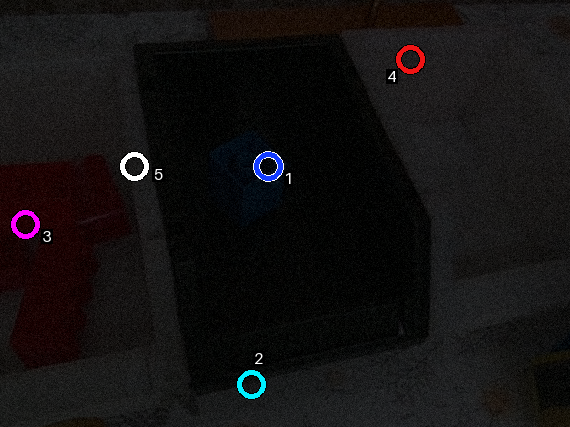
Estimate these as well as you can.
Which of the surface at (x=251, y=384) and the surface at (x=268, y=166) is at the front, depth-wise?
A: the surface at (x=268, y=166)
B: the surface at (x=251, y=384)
B
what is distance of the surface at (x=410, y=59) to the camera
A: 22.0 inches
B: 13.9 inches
B
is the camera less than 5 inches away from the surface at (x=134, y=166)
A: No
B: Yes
A
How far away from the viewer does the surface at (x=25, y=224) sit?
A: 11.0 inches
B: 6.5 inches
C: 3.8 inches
A
